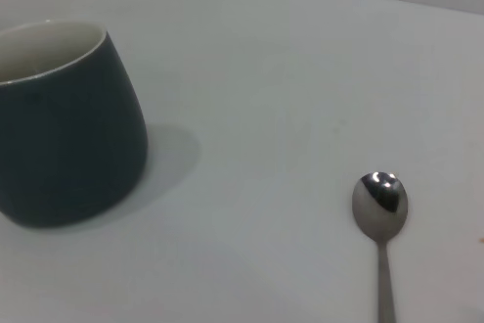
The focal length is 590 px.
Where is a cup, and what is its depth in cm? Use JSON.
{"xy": [45, 101], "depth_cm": 27.8}
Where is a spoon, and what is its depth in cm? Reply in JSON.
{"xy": [379, 196], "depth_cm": 27.4}
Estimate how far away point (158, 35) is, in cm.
51.8
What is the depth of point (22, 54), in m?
0.334
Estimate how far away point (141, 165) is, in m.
0.336
